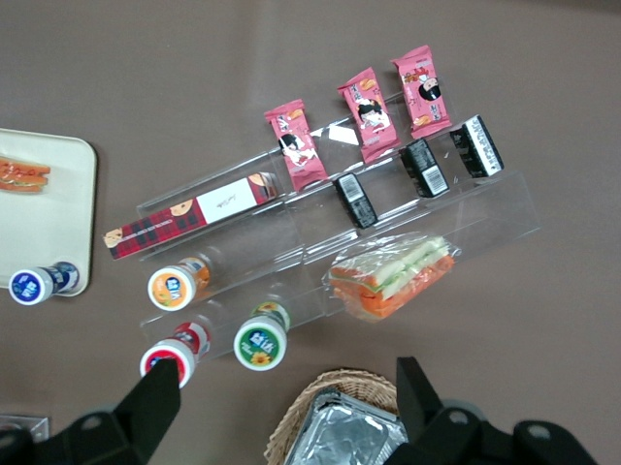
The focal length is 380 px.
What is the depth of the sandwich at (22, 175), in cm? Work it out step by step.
Real size ~ 4.8 cm
Edges: (19, 191), (25, 162)
Size in pixels = sqrt((25 - 19)**2 + (191 - 162)**2) = 30 px
Depth = focal length * real size / size in pixels = 380 * 4.8 / 30 = 60.8 cm
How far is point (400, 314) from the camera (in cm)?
62.6
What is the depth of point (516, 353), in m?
0.625
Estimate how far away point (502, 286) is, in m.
0.615
